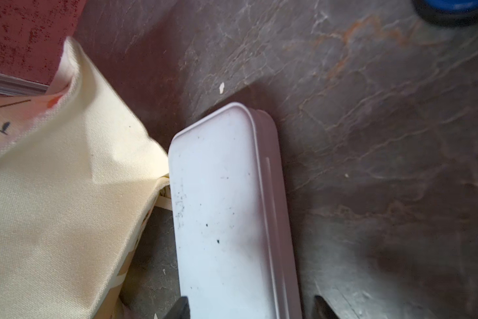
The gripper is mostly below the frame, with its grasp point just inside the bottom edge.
the bag at [22, 215] vertical misalignment, end effector frame (mm; positive means up):
5
the bag at [22, 215] distance along gripper axis (mm):
60
the pale blue-grey pencil case at [229, 215] axial distance ahead of gripper (mm):
43
end effector lateral offset to the bag at [22, 215] (mm; positive means right):
-152
